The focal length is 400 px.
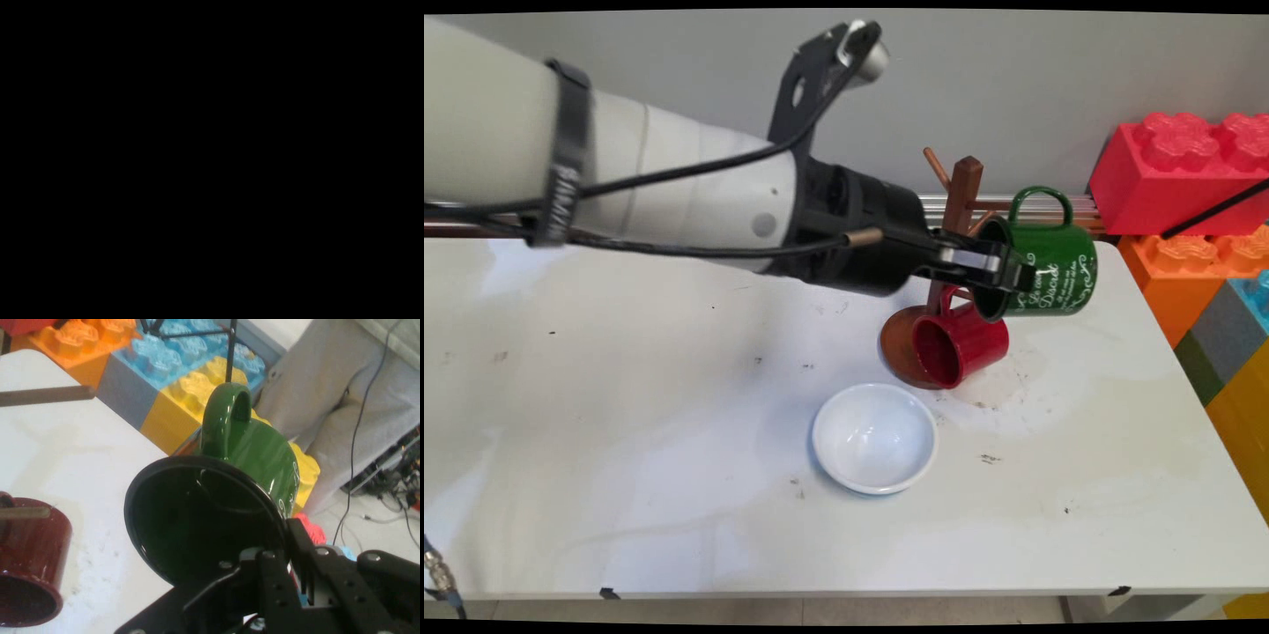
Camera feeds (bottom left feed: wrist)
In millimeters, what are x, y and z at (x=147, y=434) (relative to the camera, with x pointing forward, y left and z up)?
(1063, 167, 111)

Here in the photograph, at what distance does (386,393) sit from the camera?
962 millimetres

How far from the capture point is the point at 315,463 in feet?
3.56

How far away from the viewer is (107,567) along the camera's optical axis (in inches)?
20.58

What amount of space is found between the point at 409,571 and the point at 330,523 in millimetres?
1858

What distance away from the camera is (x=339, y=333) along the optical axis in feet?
3.06

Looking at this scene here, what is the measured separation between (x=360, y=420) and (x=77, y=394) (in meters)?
0.91

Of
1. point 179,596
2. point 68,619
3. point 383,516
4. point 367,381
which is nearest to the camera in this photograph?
point 179,596

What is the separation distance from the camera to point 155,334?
3.497 ft

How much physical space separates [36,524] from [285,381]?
2.637 feet

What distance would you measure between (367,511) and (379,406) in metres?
1.28

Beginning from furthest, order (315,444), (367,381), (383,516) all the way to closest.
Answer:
1. (383,516)
2. (315,444)
3. (367,381)

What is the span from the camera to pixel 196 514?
0.723 feet

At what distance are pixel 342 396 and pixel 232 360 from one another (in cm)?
29.9

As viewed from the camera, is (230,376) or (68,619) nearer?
(68,619)

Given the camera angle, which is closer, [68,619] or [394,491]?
[68,619]

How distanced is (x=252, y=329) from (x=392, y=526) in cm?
142.4

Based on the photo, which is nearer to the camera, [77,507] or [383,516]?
[77,507]

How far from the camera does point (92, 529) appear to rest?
0.55 meters

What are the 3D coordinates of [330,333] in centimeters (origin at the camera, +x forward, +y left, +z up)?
(94.2, -28.3, 33.5)

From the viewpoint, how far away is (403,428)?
1.02 metres

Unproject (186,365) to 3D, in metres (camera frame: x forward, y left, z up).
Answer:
(1.112, 0.066, 0.310)

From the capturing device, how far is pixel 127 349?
3.246 feet
